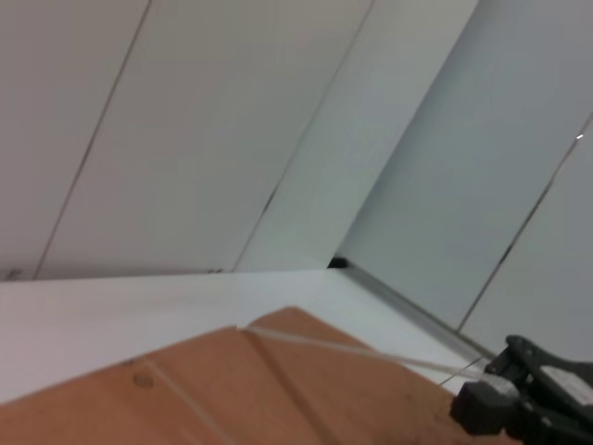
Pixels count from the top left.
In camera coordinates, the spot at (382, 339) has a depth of 1063 mm.
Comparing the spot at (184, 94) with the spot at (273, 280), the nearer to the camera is the spot at (184, 94).
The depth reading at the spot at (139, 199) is 797 mm.
